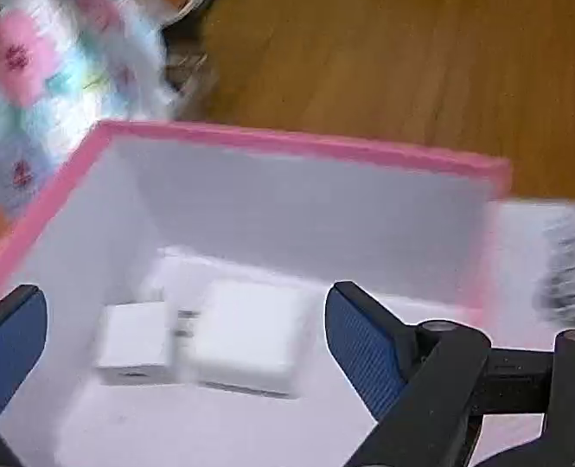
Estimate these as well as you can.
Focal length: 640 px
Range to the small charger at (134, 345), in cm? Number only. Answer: 33.6
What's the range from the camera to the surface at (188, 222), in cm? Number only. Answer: 35.8
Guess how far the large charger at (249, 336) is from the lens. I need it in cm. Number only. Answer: 31.2
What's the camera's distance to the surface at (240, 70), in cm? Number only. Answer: 177.6
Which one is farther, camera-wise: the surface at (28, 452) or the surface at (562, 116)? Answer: surface at (562, 116)
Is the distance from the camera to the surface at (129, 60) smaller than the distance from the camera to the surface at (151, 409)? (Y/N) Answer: N
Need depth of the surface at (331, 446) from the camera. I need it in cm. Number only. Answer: 29.6
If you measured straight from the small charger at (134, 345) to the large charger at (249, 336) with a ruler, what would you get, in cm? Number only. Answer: 6.8
